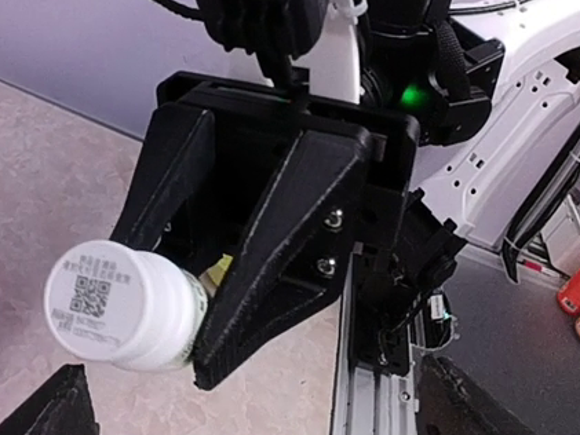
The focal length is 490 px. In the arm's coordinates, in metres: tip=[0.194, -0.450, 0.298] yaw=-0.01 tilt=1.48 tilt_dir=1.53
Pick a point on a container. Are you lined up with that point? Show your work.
Container: at (124, 309)
Spot straight below the gripper: below the picture
Gap right in the picture ≈ -0.031 m
Gap up in the picture ≈ 0.008 m
Picture right, in the arm's axes = (cos(yaw), sin(yaw)) = (cos(-0.01), sin(-0.01)) = (1.000, -0.010)
Picture up, in the arm's axes = (-sin(yaw), cos(yaw)) = (0.010, 1.000)
Move = gap right * picture right + gap up * picture up = -0.031 * (1.000, -0.010) + 0.008 * (0.010, 1.000) = (-0.031, 0.008) m
Target = tip + move = (0.194, -0.450) + (-0.031, 0.008) = (0.163, -0.442) m
Distance to move = sqrt((-0.031)^2 + 0.008^2) = 0.032 m
Lined up (within 0.02 m)? 0.032 >= 0.02, so no
